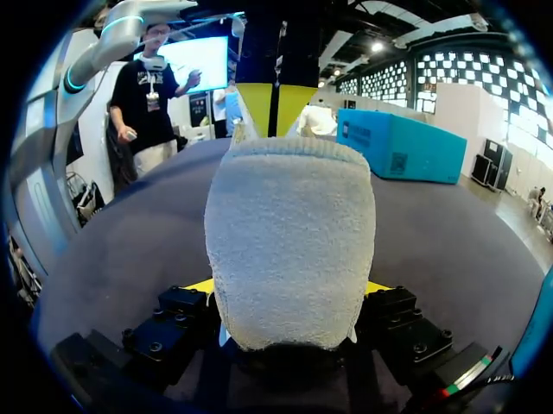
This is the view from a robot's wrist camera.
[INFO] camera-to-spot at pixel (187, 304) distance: 2.4 inches
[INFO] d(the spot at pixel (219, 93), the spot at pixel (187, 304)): 132.2 inches
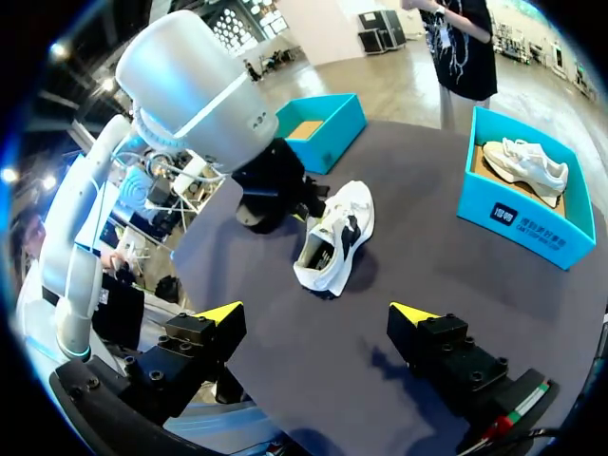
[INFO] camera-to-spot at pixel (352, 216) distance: 16.8 inches
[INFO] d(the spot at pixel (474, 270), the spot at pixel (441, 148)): 15.0 inches
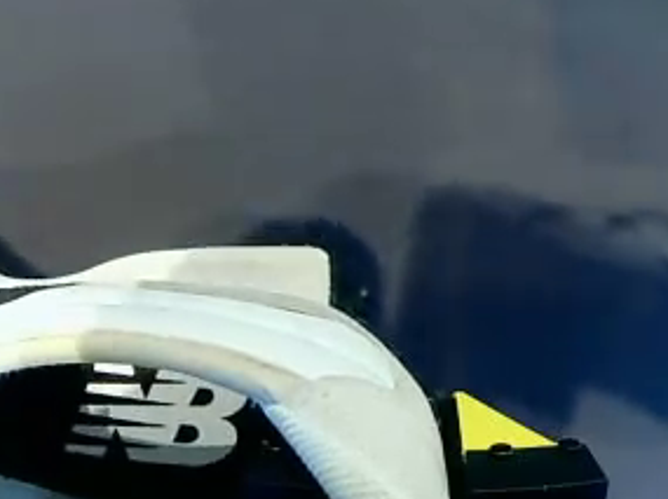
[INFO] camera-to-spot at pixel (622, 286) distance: 9.3 inches
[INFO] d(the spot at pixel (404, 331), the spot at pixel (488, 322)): 1.6 inches
